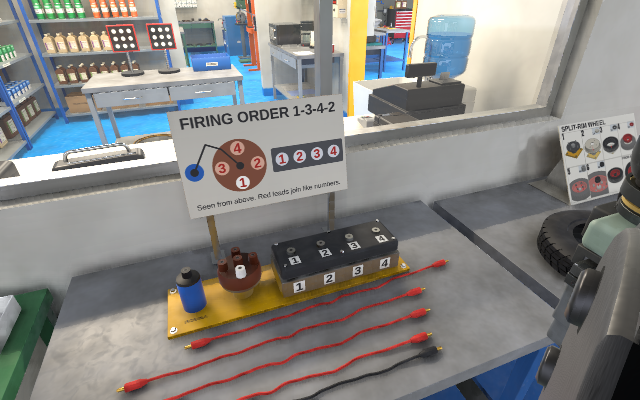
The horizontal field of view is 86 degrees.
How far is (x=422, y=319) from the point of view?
830 mm

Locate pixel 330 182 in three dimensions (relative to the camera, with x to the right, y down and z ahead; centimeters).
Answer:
(3.1, -5.2, 103.2)

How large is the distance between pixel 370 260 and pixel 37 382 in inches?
30.45

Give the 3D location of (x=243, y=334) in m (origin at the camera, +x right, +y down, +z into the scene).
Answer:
(-0.177, 0.311, 0.799)

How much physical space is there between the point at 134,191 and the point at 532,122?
1.436 m

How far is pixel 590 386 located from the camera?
20 mm

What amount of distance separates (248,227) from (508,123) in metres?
1.073

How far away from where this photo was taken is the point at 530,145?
1.412 metres

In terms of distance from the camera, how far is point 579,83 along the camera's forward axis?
1.340 m

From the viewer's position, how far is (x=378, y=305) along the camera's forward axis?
2.851 ft

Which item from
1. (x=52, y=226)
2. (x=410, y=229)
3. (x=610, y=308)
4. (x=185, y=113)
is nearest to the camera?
(x=610, y=308)

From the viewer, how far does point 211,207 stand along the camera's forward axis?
0.932m

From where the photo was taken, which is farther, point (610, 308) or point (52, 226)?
point (52, 226)

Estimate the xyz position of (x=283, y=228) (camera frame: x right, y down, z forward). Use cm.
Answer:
(-12.4, 9.7, 117.3)

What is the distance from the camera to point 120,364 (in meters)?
0.737

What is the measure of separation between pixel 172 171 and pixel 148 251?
10.08 inches

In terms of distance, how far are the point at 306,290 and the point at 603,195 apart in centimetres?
125.2

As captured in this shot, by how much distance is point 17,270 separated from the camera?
3.045 feet

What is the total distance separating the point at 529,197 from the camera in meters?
1.356

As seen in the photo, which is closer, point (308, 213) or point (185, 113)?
point (185, 113)

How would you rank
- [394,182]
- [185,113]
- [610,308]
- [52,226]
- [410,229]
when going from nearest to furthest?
[610,308] < [185,113] < [52,226] < [410,229] < [394,182]

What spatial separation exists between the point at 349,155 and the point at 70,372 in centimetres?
89.4

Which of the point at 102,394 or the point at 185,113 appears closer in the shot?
the point at 102,394
